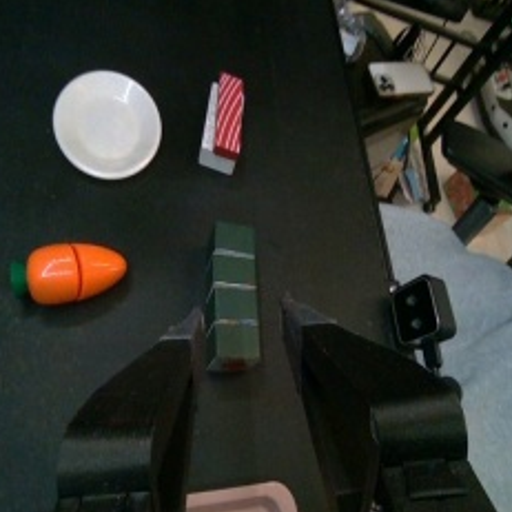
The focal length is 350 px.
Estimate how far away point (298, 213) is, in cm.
38.8
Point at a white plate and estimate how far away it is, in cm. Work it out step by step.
Pixel: (111, 123)
Edges: (54, 125), (160, 125)
Apparent span = 160 - 54 = 106 px
Physical span ~ 10.3 cm
Depth = focal length * physical span / apparent span = 350 * 10.3 / 106 = 34.0 cm
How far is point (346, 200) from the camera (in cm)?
41.5
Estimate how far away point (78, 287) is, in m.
0.28
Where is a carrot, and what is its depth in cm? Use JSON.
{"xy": [74, 273], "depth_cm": 27.3}
